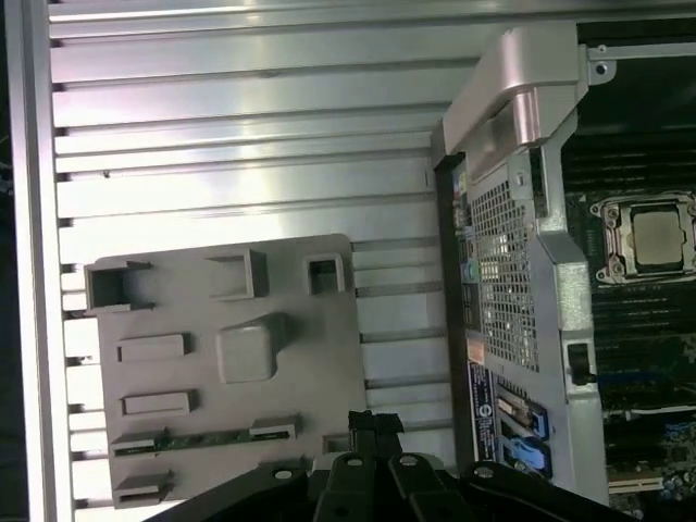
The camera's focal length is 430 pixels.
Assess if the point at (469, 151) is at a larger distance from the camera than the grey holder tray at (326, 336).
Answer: no
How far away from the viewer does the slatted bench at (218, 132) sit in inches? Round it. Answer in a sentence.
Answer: I'd say 15 inches.
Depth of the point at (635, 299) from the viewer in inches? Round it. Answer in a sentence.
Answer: It's roughly 14 inches from the lens.
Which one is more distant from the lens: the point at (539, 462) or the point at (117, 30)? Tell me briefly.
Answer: the point at (117, 30)
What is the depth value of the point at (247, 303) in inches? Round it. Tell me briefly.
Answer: Close to 14 inches.
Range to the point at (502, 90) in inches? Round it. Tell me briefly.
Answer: 9 inches, roughly.
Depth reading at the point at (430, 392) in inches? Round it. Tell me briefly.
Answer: Looks like 15 inches.
